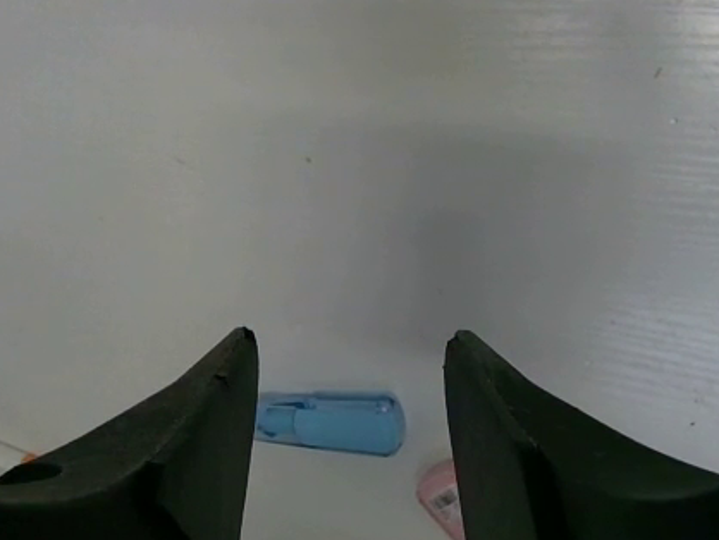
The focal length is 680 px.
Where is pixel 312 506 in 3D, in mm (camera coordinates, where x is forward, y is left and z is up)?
(339, 23, -117)

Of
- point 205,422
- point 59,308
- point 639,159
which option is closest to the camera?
point 205,422

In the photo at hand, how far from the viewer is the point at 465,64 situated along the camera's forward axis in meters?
0.247

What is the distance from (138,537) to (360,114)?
21.9 centimetres

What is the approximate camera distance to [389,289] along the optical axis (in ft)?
0.941

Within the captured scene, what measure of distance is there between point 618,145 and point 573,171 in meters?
0.018

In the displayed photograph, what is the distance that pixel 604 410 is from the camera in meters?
0.269

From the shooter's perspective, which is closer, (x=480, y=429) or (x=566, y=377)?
(x=480, y=429)

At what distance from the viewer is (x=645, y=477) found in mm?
70

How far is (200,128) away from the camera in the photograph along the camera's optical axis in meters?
0.296

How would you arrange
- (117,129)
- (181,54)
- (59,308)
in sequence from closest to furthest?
(181,54) < (117,129) < (59,308)

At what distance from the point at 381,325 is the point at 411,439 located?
5.5 cm

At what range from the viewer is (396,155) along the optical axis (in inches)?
10.52

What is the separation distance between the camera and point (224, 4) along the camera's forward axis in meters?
0.273

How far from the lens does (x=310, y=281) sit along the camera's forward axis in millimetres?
300

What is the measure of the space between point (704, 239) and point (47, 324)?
0.322 meters

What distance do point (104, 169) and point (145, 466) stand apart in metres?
0.273

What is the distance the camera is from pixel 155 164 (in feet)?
1.017

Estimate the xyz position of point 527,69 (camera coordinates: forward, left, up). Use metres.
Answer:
(0.240, -0.060, 0.072)

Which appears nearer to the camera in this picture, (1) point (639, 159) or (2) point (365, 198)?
(1) point (639, 159)

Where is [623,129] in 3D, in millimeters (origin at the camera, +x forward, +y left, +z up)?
(234, -92, 49)

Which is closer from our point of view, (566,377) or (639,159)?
(639,159)

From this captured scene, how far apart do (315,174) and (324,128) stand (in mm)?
20
